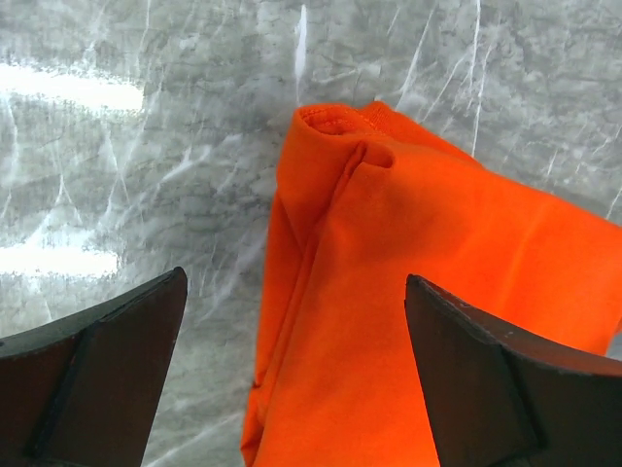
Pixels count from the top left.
For my depth test, please say which of pixel [352, 409] and pixel [121, 145] is the farther object.
pixel [352, 409]

What's the range from the camera to pixel [487, 205] in mm? Just the number.
205

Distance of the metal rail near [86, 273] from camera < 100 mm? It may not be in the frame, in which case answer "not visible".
not visible

Where in the image do you see an orange cloth, and how far from the camera (in mm)? It may not be in the frame, in which case answer "not visible".
[379, 282], 195 mm

